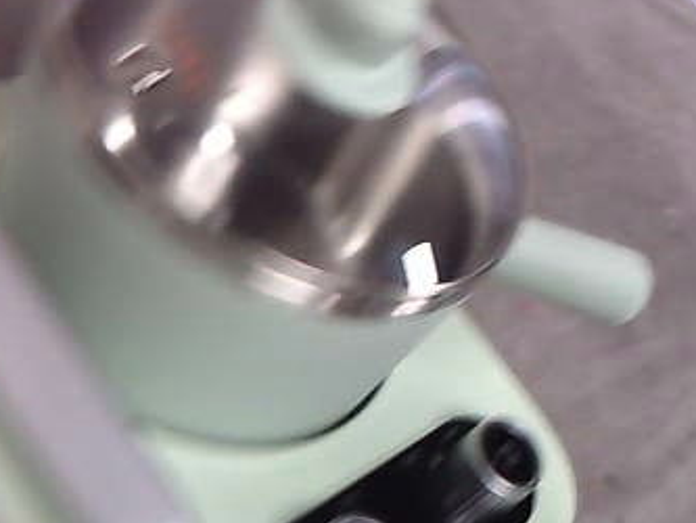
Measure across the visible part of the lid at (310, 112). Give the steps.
Physical span ~ 15.3 cm
Edge pixels: (42, 15), (521, 190)
Span in pixels = sqrt((521 - 42)**2 + (190 - 15)**2) = 510 px
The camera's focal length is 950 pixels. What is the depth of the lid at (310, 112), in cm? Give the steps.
Depth = focal length * physical span / span in pixels = 950 * 15.3 / 510 = 28.5 cm
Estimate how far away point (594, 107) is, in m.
0.685
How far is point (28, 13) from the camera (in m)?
0.446
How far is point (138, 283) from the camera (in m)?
0.265
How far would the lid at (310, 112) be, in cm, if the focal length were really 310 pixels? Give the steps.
Depth = focal length * physical span / span in pixels = 310 * 15.3 / 510 = 9.3 cm
